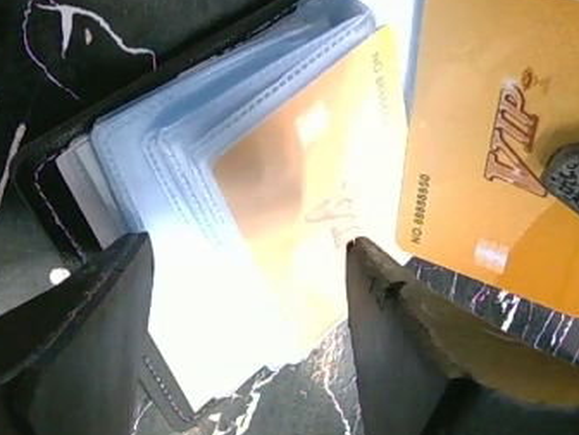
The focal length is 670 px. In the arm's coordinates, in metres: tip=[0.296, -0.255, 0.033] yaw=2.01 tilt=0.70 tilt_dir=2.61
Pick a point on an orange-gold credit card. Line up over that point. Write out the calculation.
Orange-gold credit card: at (529, 73)
Where the gripper would land: (234, 239)
Offset right in the picture ≈ 0.061 m
Offset up in the picture ≈ 0.035 m
Picture right, in the arm's axes = (cos(yaw), sin(yaw)) = (cos(2.01), sin(2.01)) = (-0.425, 0.905)
Picture up, in the arm's axes = (-sin(yaw), cos(yaw)) = (-0.905, -0.425)
Move = offset right × picture right + offset up × picture up = 0.061 × (-0.425, 0.905) + 0.035 × (-0.905, -0.425) = (-0.058, 0.040) m
Goal = tip + move = (0.296, -0.255) + (-0.058, 0.040) = (0.238, -0.215) m
Distance to move = √((-0.058)² + 0.040²) = 0.070 m
Lined up already (within 0.02 m)? 0.070 ≥ 0.02, so no
